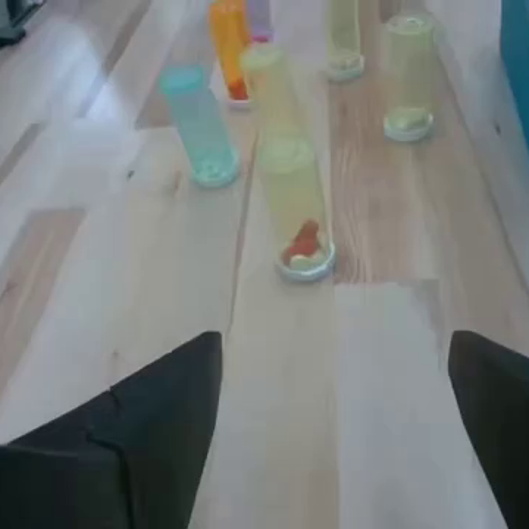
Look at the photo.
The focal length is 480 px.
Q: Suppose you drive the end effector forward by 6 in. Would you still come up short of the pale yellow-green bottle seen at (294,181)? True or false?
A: false
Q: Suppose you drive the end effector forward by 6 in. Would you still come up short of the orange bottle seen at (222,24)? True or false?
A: true
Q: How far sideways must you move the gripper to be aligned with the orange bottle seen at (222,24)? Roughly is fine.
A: left: 2 in
